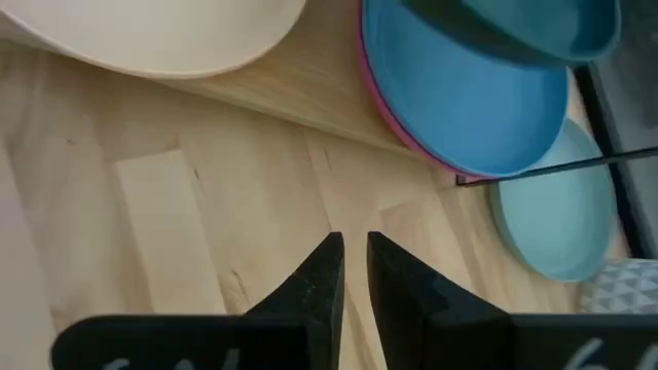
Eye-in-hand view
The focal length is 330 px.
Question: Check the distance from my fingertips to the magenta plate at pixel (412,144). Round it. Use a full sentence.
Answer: Measured at the fingertips, my distance to the magenta plate at pixel (412,144) is 13 centimeters.

